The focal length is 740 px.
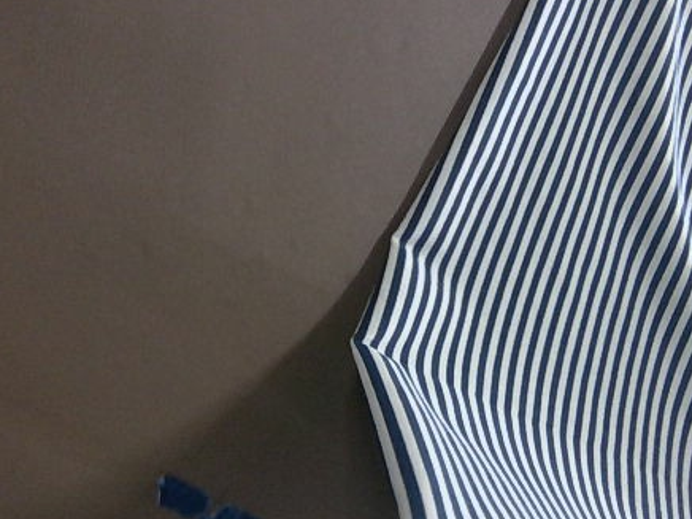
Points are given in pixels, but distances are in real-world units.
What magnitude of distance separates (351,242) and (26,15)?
5.06 inches

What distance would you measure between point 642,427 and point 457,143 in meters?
0.154

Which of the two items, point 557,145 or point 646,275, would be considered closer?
point 557,145

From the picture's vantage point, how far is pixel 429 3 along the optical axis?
26.7 cm

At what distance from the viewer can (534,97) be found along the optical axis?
0.291 meters

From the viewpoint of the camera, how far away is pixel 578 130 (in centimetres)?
30.2

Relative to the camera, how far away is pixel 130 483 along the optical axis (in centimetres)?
25.3

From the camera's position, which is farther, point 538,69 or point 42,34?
point 538,69

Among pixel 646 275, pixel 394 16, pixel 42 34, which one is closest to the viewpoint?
pixel 42 34

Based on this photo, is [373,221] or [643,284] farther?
[643,284]

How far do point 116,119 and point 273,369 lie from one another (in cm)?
10.0

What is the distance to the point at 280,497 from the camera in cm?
27.0

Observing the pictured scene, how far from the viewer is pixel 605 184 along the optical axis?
31.0 centimetres

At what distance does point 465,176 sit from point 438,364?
7.2cm

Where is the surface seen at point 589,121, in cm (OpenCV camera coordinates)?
(10.2, -5.8, 30.4)

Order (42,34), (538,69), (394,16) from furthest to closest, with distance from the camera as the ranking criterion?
1. (538,69)
2. (394,16)
3. (42,34)

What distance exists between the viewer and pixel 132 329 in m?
0.248

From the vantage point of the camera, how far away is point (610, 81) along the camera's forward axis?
0.306 m

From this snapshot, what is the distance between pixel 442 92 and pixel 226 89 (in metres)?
0.081

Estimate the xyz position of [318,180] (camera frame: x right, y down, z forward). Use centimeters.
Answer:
(-1.0, -2.8, 26.2)

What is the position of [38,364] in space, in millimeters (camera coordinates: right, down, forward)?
(-98, 33, 240)

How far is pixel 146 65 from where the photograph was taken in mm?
237

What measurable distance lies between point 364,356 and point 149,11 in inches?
5.44
